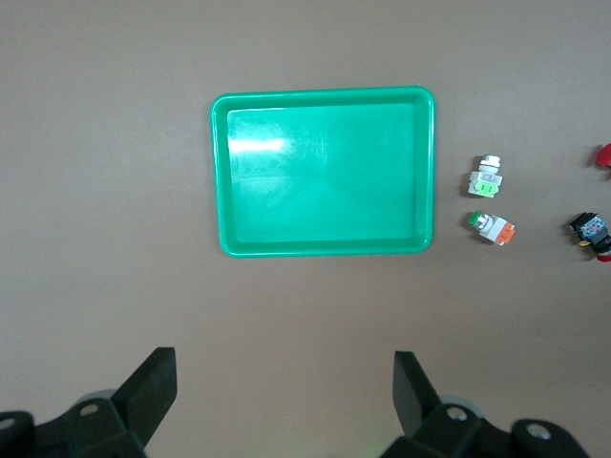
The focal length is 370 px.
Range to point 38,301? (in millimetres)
roughly 641 mm
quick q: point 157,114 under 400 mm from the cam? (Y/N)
N
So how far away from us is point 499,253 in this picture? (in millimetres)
roughly 609 mm
